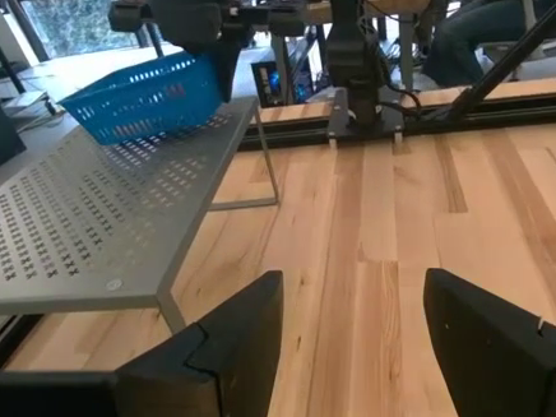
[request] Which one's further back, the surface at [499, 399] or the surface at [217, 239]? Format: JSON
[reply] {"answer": "surface at [217, 239]"}
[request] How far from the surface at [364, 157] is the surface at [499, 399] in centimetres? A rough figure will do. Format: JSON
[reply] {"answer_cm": 59}
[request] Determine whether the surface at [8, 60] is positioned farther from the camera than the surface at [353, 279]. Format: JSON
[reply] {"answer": true}
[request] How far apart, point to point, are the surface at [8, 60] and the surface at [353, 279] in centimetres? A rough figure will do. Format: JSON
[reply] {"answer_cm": 515}
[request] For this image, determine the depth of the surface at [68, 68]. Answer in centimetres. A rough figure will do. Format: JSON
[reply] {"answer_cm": 488}
